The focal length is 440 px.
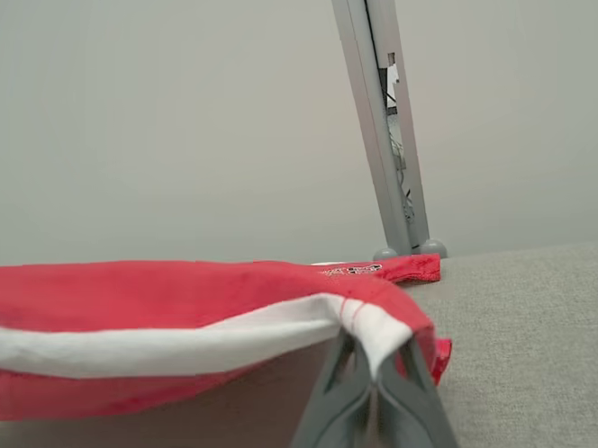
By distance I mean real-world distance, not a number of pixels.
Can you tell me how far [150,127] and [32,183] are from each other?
0.26 m

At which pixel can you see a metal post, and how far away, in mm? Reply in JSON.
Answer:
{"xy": [378, 105], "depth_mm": 580}

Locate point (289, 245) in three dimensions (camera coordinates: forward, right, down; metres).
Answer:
(0.711, -0.014, 0.034)

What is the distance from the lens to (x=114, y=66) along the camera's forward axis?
658 mm

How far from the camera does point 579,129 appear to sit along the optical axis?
513mm

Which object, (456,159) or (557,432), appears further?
(456,159)

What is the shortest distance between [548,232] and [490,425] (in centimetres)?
47.8

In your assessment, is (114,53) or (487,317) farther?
(114,53)

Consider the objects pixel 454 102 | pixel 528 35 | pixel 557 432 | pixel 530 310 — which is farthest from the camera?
pixel 454 102

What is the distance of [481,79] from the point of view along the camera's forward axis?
52.7 centimetres

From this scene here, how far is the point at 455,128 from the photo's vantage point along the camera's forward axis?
56.3cm

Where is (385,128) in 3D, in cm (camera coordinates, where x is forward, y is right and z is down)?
(59.0, 11.5, -12.7)

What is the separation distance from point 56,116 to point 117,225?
185 mm

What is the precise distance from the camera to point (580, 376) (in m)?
0.20

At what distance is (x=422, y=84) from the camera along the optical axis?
553 mm

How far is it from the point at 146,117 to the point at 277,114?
196mm

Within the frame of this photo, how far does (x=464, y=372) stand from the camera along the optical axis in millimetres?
224

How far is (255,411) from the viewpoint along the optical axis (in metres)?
0.24
